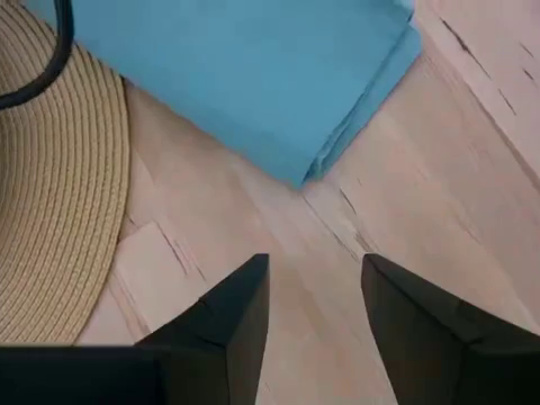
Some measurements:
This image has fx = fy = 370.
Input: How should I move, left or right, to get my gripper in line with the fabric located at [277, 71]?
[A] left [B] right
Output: A
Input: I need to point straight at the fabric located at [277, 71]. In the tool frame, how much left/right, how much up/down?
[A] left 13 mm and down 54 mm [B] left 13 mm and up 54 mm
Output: B
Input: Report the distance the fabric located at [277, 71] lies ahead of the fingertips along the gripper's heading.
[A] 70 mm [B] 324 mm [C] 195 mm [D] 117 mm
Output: D
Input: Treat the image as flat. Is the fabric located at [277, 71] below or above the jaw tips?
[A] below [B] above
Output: B
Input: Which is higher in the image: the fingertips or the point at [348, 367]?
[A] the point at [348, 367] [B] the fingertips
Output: B
